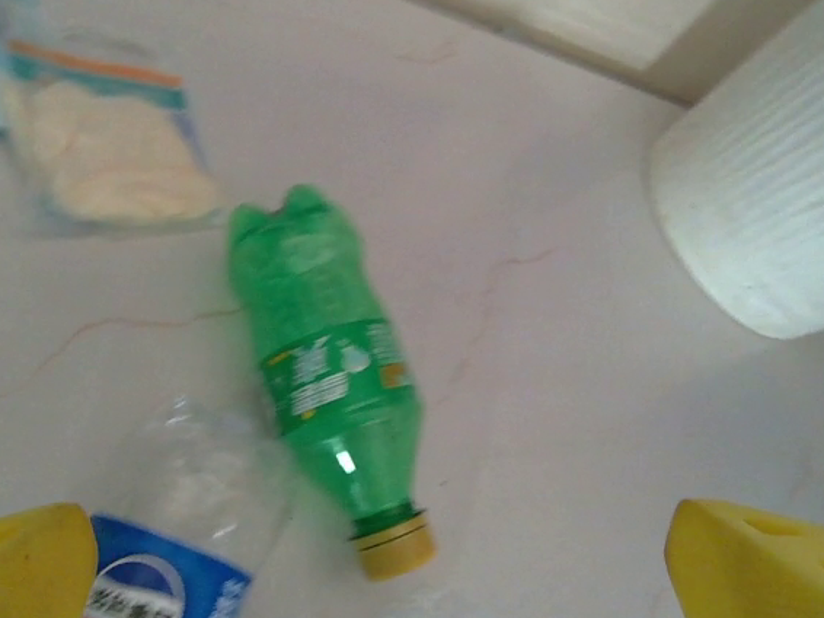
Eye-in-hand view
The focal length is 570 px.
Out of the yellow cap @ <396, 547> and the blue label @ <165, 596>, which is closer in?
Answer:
That would be the blue label.
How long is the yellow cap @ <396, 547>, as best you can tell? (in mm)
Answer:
I'd put the yellow cap @ <396, 547> at 28 mm.
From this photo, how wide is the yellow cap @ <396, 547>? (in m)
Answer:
Best guess: 0.017 m.
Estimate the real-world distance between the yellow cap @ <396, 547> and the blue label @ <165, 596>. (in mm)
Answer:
86 mm
